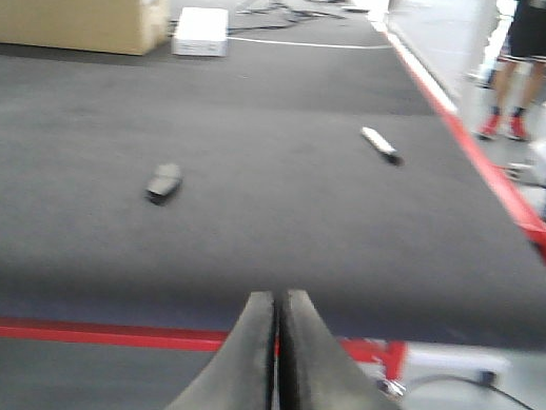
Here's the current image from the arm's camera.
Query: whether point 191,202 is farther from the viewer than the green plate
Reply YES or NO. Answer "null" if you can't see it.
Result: null
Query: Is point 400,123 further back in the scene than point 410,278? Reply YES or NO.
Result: YES.
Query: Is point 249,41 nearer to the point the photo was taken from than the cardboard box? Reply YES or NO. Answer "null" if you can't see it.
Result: NO.
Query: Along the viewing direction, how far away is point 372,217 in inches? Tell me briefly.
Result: Somewhere near 27.3 in.
